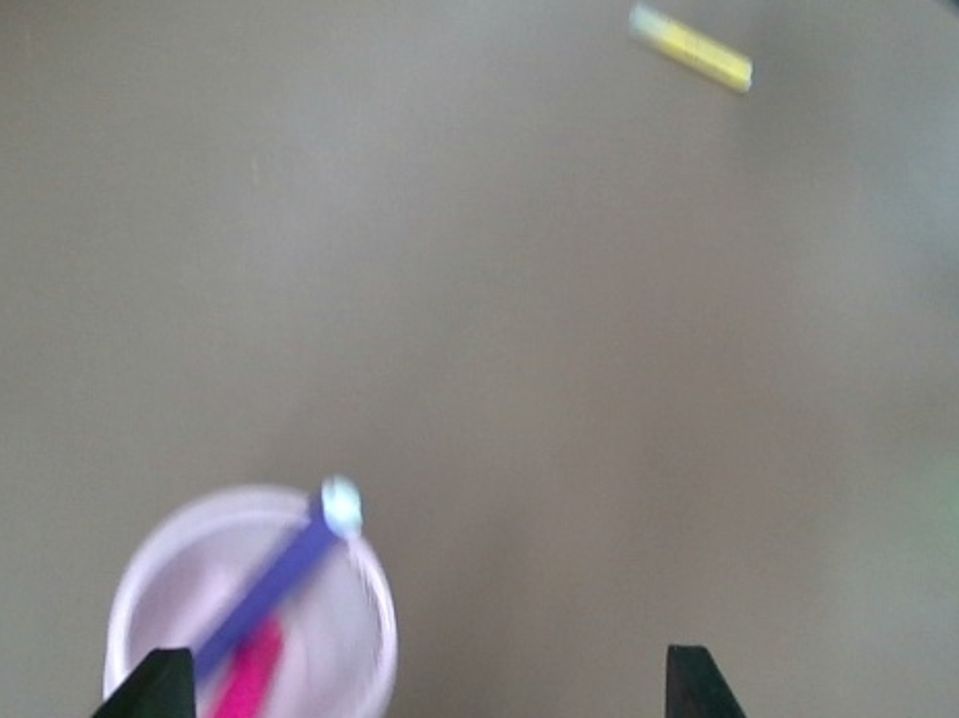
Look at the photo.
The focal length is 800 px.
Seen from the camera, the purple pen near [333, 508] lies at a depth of 27.5 cm.
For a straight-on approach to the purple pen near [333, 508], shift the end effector 4.1 cm to the left and 0.2 cm up.
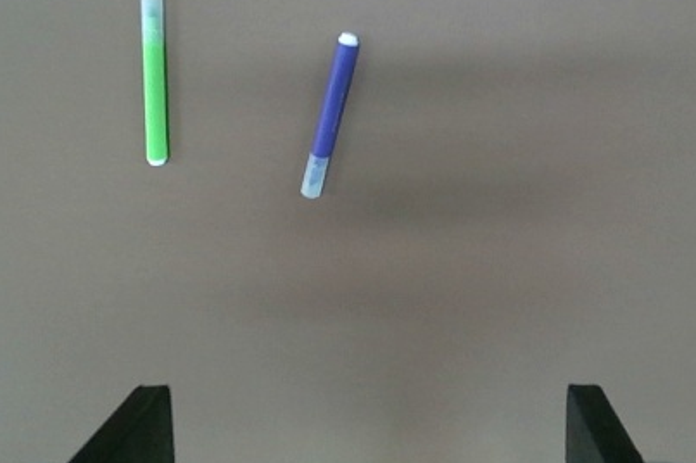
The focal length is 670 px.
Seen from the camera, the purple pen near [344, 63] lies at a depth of 49.2 cm.
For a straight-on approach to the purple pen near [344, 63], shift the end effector 4.0 cm to the left and 9.5 cm up.
